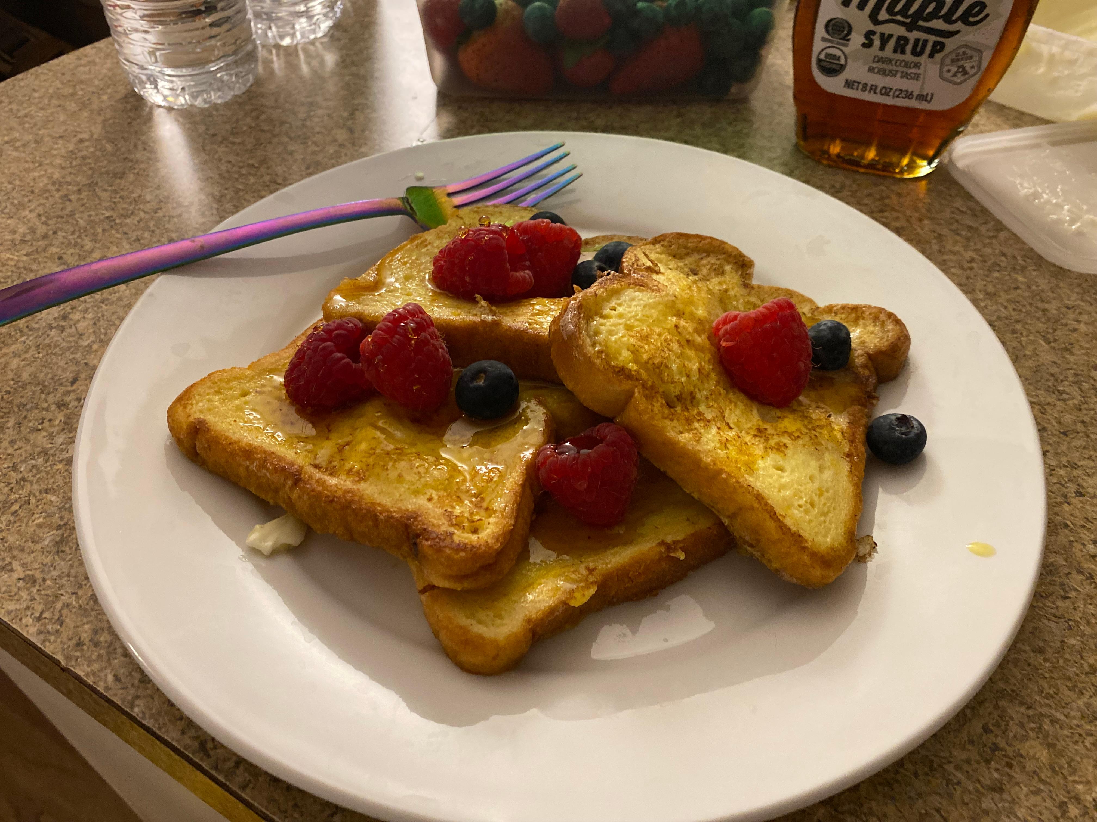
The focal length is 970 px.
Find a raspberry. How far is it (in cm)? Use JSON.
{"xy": [408, 360], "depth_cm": 24.8}
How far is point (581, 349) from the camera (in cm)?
25.0
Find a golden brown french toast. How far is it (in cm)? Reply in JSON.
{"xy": [375, 467], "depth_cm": 24.5}
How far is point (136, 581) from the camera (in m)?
0.22
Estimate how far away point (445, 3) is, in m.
0.37
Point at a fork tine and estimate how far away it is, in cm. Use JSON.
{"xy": [507, 182], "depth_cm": 33.7}
